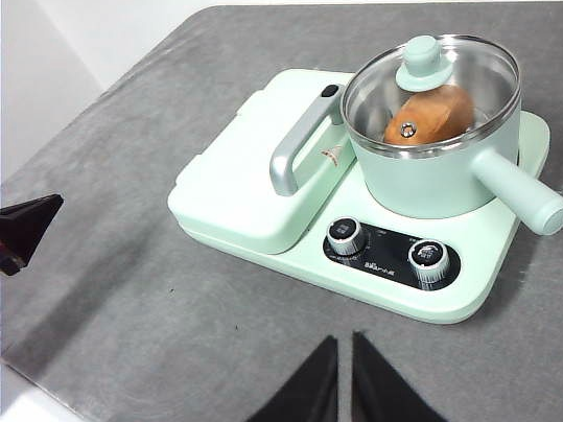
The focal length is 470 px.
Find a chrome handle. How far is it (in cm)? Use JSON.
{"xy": [326, 103], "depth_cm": 47.4}
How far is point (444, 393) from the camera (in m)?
0.394
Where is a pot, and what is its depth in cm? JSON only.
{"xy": [444, 179], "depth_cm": 39.4}
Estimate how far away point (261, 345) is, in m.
0.471
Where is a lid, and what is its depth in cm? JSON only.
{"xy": [470, 62], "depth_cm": 43.1}
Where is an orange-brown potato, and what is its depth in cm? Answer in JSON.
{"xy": [440, 113], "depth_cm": 40.5}
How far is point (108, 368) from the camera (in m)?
0.506
